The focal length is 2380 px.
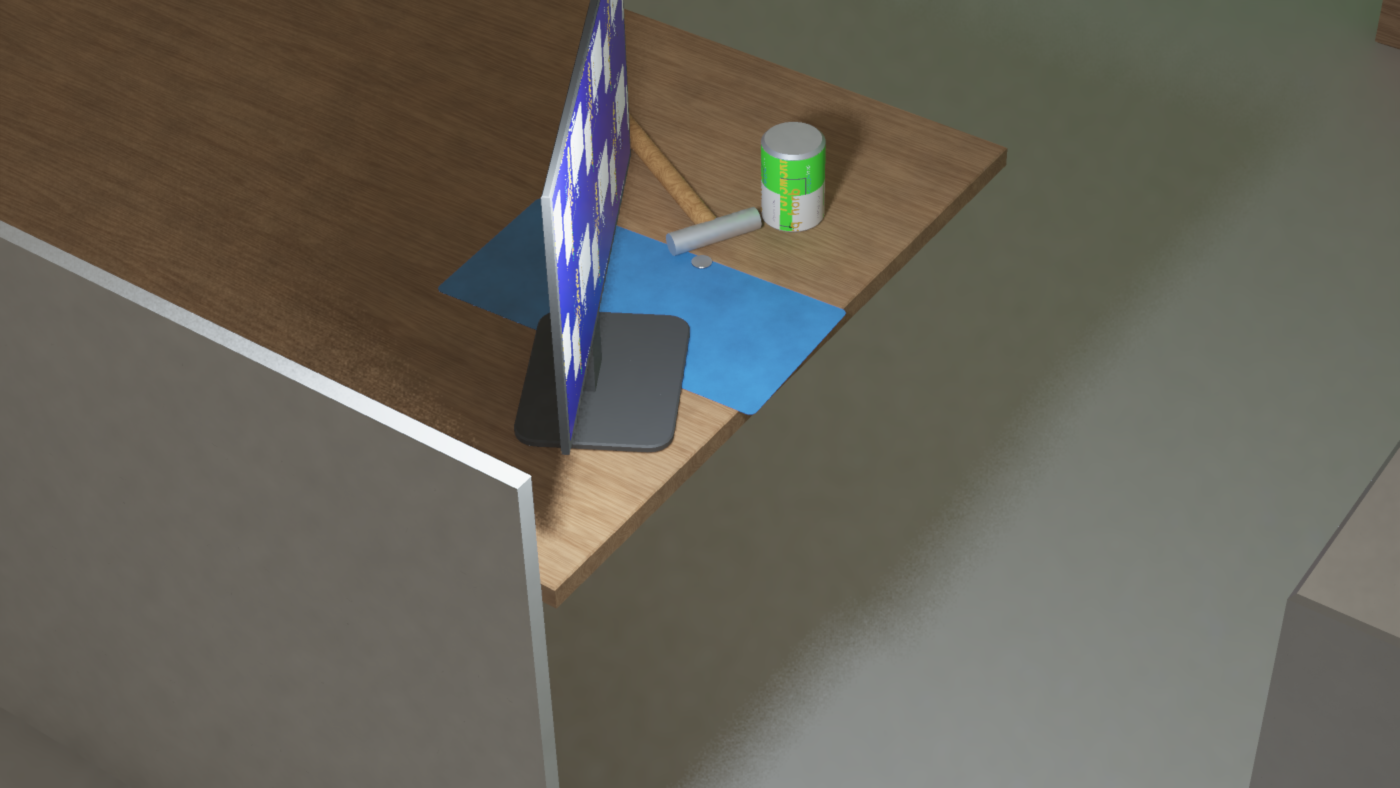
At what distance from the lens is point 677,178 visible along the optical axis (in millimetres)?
2819

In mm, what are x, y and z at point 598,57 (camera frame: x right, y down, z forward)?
(-101, -335, 2376)

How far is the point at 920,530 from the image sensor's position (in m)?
3.448

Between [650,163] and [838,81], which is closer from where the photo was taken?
[650,163]

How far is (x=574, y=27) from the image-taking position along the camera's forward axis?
3.121m

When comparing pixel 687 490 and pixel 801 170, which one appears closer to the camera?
pixel 801 170

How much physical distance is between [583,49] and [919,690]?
49.18 inches

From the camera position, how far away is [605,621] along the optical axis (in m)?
3.325

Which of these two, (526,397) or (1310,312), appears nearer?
(526,397)

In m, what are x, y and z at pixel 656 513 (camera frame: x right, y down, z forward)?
(-0.064, 0.175, 3.486)

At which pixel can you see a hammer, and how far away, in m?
[689, 201], 2.787 m

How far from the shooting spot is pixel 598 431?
8.225ft

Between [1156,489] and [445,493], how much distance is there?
153.5 centimetres

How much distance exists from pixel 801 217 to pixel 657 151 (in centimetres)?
21.5

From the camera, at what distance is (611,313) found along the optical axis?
104.53 inches

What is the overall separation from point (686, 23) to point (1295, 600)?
316.0cm

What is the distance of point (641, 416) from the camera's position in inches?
99.36

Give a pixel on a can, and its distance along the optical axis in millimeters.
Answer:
(793,176), 2720 millimeters

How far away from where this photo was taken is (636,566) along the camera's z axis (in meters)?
3.405
